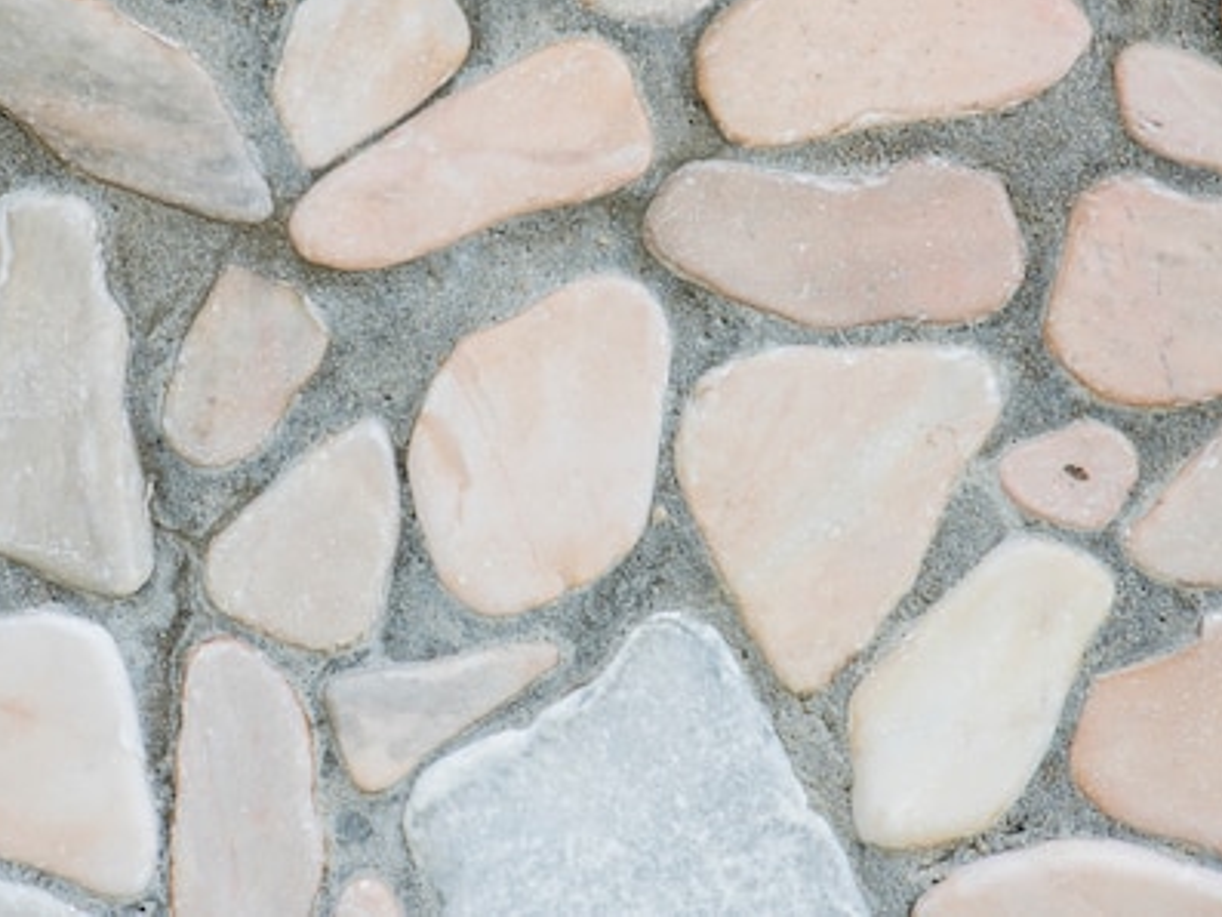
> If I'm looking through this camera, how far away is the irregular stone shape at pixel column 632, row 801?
Looks like 29.1 inches.
